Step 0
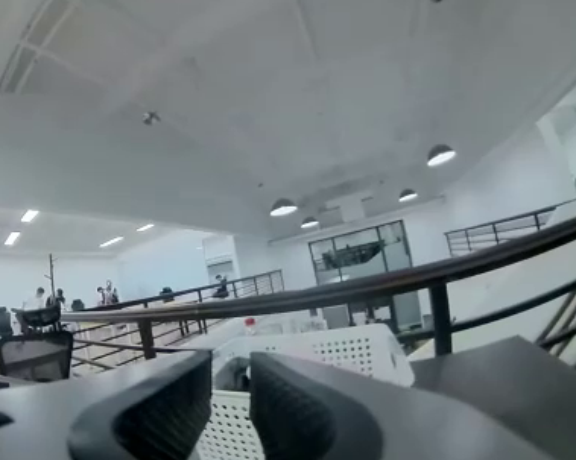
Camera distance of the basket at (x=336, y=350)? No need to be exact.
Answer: 0.5 m.
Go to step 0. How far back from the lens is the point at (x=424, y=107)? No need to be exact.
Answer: 4.0 m.
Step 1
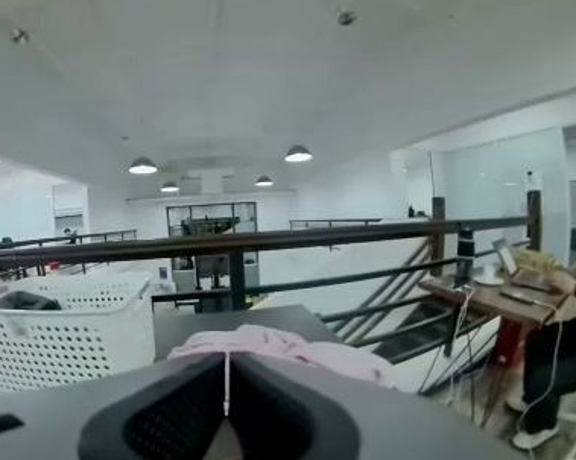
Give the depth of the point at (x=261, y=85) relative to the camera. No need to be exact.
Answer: 3.7 m.
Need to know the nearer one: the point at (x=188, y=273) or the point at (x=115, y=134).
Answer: The point at (x=115, y=134).
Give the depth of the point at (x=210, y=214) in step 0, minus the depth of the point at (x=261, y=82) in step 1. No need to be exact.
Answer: 0.8 m.
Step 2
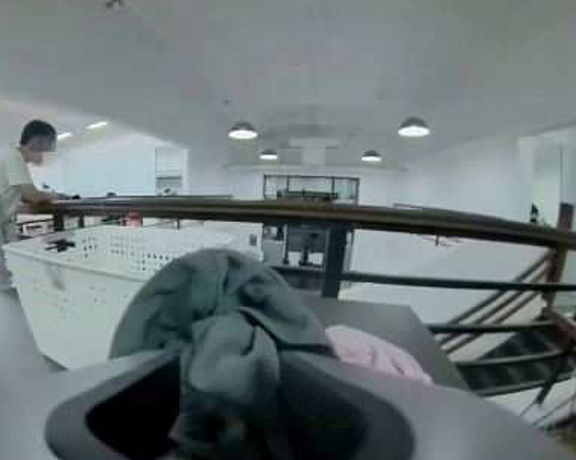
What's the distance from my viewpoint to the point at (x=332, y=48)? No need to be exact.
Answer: 3.2 m.
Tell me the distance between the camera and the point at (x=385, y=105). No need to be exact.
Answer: 4.7 m.
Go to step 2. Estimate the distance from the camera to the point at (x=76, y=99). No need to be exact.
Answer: 1.9 m.
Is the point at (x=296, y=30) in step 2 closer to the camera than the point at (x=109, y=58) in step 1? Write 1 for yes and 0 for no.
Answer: 0
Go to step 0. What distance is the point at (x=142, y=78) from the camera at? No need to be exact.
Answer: 2.1 m.
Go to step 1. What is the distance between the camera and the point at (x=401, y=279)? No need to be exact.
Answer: 3.0 m.
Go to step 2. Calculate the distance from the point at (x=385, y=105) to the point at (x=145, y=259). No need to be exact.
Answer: 5.6 m.
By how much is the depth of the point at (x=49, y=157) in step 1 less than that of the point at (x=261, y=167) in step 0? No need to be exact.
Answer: 2.6 m.
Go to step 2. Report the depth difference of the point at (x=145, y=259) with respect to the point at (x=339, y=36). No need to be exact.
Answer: -2.6 m.
